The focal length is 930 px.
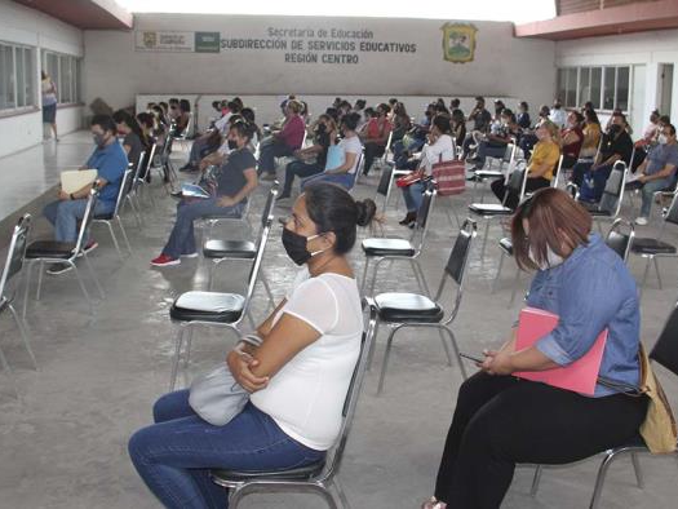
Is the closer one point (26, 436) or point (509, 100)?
point (26, 436)

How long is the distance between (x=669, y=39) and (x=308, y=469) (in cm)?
1675

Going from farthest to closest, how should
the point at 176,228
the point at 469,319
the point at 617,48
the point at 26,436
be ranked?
the point at 617,48, the point at 176,228, the point at 469,319, the point at 26,436

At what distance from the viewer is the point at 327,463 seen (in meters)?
2.56

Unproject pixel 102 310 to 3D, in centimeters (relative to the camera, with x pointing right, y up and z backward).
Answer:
(-144, -34, -569)

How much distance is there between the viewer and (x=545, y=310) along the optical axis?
9.24 feet

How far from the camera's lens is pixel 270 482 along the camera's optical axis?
2.45 m

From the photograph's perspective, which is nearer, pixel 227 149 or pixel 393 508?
pixel 393 508

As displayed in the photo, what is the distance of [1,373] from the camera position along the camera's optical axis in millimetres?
4431

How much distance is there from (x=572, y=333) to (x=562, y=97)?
74.7 feet

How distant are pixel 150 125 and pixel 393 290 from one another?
6772mm

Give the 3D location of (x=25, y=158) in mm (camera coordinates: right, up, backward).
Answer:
(-4676, 1434, -13916)

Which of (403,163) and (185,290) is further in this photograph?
(403,163)

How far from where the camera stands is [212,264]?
5822 mm

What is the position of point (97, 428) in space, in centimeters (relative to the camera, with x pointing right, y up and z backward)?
(-98, -70, -377)

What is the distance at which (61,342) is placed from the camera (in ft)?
16.3

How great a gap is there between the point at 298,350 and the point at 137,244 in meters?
5.79

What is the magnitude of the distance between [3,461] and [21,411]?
1.79 feet

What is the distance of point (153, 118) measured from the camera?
1266 cm

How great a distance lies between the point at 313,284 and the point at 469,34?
22.4 meters

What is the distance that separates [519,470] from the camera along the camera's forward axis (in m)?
3.41

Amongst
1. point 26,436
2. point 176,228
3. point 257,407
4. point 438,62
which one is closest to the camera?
point 257,407

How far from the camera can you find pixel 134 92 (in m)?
23.3
